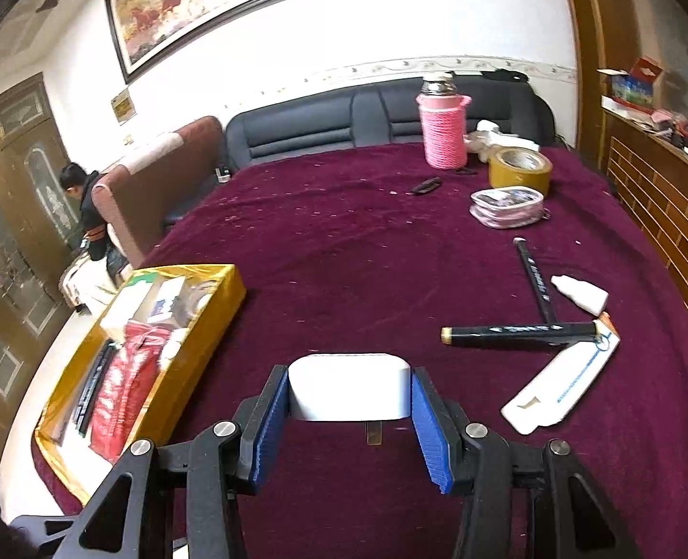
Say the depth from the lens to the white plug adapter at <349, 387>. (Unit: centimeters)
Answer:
It's 10.6 centimeters away.
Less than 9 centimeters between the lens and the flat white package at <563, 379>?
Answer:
No
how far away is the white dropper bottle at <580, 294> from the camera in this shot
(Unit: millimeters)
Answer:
About 221 millimeters from the camera.
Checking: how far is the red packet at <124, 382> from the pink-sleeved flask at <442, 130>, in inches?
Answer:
Around 23.3 inches, point to point.
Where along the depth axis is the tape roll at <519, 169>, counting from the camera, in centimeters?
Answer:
Looks like 36.8 centimeters.
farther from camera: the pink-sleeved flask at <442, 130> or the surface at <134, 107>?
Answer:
The surface at <134, 107> is farther.
